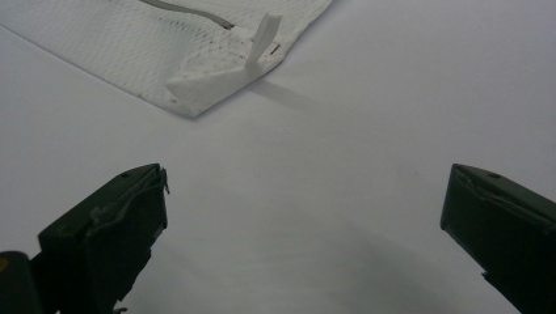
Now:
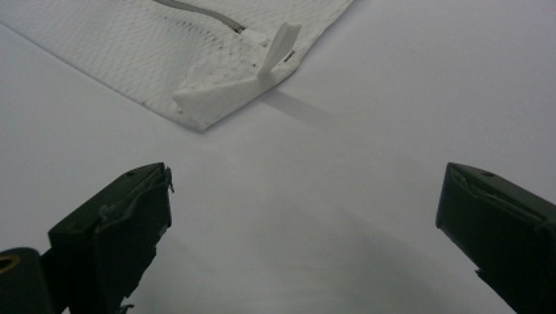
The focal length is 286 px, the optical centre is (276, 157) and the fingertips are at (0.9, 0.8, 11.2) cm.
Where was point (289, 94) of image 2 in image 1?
[276, 84]
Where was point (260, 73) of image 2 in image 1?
[247, 64]
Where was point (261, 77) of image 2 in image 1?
[248, 67]
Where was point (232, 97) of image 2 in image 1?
[222, 85]
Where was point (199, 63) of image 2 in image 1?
[191, 56]
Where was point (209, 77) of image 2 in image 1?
[199, 67]
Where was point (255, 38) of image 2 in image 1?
[243, 34]
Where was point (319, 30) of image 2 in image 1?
[303, 25]
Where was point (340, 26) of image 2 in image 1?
[323, 22]
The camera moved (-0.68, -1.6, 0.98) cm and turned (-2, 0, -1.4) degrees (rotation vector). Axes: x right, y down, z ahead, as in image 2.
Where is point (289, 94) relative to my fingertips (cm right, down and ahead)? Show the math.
Same point in image 1: (276, 84)
Lens distortion: small
Corrected for the turn = (276, 84) rotated by (2, 0, 1.4) degrees = (278, 73)
Disparity in y = 73 - 94 = -21 px
Pixels from centre = 73 - 157 = -84 px
Depth = (focal length * move down - pixels from centre * move ahead) / disparity = (286 * (-1.6) - (-84) * 0.98) / (-21) = (-457.6 - (-82.32)) / (-21) = -375.28 / (-21) = 17.9 cm
Right of the camera = (x - centre x) * depth / focal length = (289 - 276) * 17.9 / 286 = 0.8 cm
Down from the camera = (y - centre y) * depth / focal length = (94 - 157) * 17.9 / 286 = -3.9 cm
From the fingertips = (right, down, depth) - fingertips = (0.8, -3.9, 17.9) - (0.9, 0.8, 11.2) = (-0.1, -4.7, 6.7) cm
Would closing now pinch that exact spot? no
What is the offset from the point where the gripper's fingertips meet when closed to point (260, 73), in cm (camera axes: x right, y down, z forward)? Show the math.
Same point in image 1: (247, 64)
Lens distortion: small
Corrected for the turn = (247, 64) rotated by (2, 0, 1.4) degrees = (249, 52)
Disparity in y = 52 - 73 = -21 px
Pixels from centre = 52 - 157 = -105 px
Depth = (focal length * move down - pixels from centre * move ahead) / disparity = (286 * (-1.6) - (-105) * 0.98) / (-21) = (-457.6 - (-102.9)) / (-21) = -354.7 / (-21) = 16.9 cm
Right of the camera = (x - centre x) * depth / focal length = (260 - 276) * 16.9 / 286 = -0.9 cm
Down from the camera = (y - centre y) * depth / focal length = (73 - 157) * 16.9 / 286 = -5.0 cm
From the fingertips = (right, down, depth) - fingertips = (-0.9, -5.0, 16.9) - (0.9, 0.8, 11.2) = (-1.8, -5.8, 5.7) cm
Would closing now pinch that exact spot? no
